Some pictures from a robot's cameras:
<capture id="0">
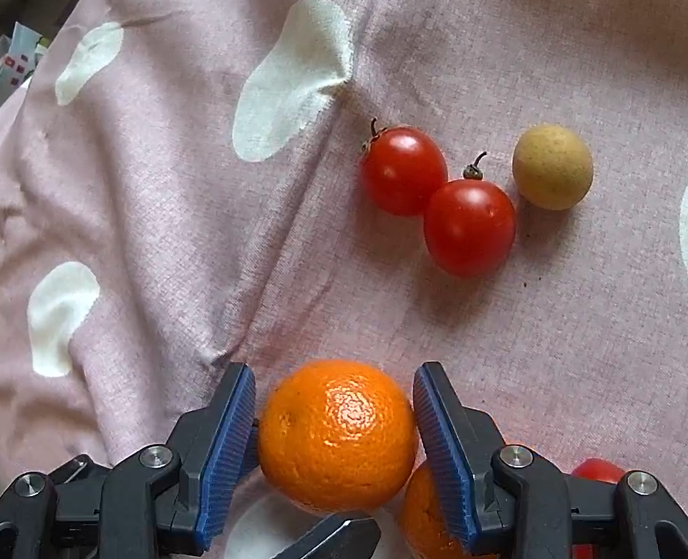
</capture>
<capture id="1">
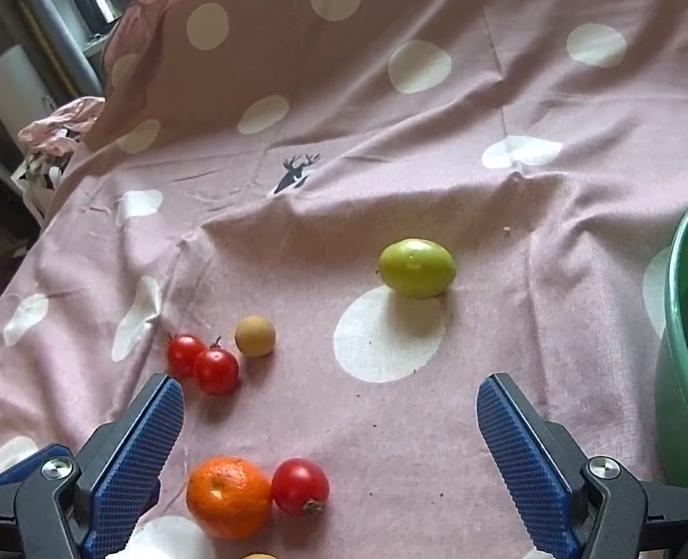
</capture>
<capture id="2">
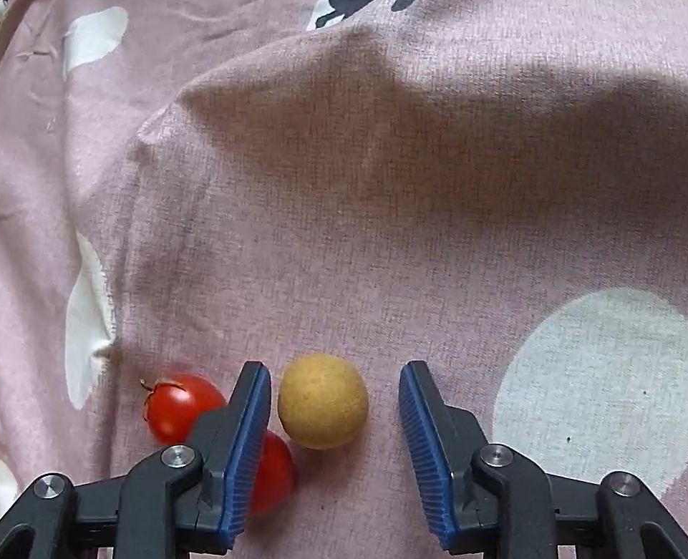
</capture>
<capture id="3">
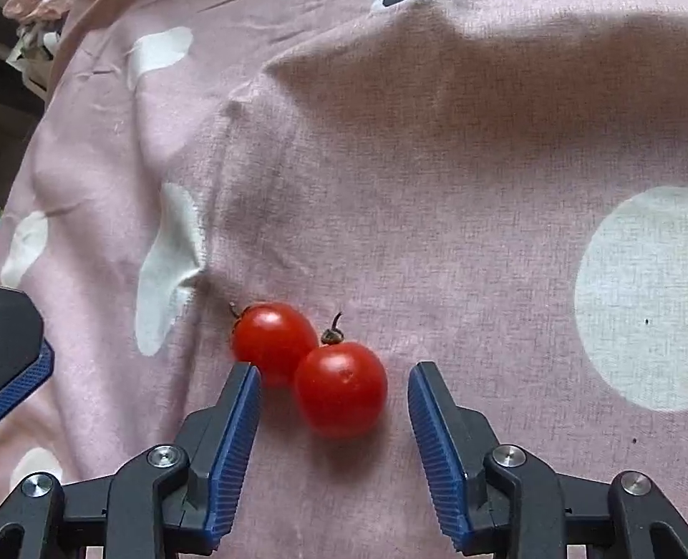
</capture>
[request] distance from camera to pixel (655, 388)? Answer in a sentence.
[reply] The estimated depth of pixel (655, 388) from the camera is 10.2 centimetres.
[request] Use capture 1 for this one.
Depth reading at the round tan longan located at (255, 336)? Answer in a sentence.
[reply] Seen from the camera, the round tan longan located at (255, 336) lies at a depth of 26.7 centimetres.
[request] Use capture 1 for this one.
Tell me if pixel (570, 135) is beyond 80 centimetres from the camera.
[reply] nope
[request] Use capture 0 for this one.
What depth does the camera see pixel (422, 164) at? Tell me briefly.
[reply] Looking through the camera, pixel (422, 164) is about 12.9 centimetres away.
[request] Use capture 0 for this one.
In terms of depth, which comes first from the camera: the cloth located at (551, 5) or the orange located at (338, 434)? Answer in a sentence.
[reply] Of the orange located at (338, 434) and the cloth located at (551, 5), the one nearer the lens is the orange.
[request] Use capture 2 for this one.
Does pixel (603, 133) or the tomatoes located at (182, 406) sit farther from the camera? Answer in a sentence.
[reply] Ranking pixel (603, 133) and the tomatoes located at (182, 406) by depth, the farther comes out as the tomatoes located at (182, 406).
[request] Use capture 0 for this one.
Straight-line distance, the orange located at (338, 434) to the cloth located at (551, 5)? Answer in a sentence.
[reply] The direct distance between the orange located at (338, 434) and the cloth located at (551, 5) works out to 16.3 centimetres.
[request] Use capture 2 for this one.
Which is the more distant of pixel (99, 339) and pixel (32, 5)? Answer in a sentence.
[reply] Of the two, pixel (99, 339) and pixel (32, 5), the farther is pixel (32, 5).
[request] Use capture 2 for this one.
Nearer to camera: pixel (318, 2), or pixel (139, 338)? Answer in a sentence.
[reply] Between pixel (318, 2) and pixel (139, 338), the one more in the foreground is pixel (139, 338).
